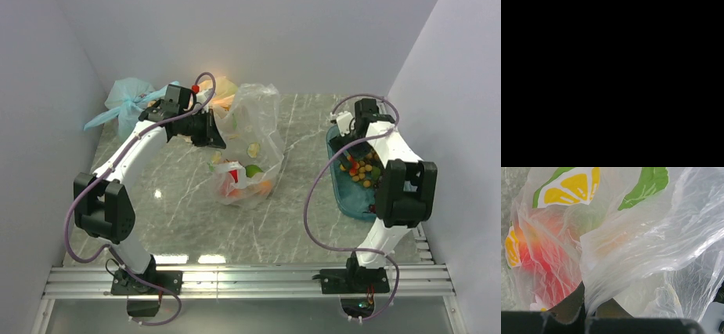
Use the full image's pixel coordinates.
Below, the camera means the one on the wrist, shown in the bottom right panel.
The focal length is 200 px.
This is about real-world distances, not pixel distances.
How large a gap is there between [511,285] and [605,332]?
29.9 cm

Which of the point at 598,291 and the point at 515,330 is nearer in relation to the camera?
the point at 515,330

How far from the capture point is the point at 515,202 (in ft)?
0.858

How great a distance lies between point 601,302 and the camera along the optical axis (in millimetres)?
93

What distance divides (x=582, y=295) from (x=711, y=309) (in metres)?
0.876

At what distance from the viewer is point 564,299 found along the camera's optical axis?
0.095m

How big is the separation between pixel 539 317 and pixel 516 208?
0.857ft

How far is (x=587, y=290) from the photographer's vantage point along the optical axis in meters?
0.106

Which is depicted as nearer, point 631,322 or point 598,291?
point 631,322

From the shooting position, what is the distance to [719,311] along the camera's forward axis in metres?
0.889

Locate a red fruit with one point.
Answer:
(540, 262)

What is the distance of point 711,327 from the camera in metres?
0.875

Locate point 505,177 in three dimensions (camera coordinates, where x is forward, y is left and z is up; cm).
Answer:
(25.6, 14.5, 9.9)

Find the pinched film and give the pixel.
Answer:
[607,279]

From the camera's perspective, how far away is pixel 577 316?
0.072 m

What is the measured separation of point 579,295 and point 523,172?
9.49 inches

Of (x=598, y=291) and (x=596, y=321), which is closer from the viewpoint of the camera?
(x=596, y=321)

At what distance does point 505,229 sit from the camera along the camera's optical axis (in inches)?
10.53

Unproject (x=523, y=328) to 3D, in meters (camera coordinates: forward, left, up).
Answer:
(0.031, 0.015, -0.013)
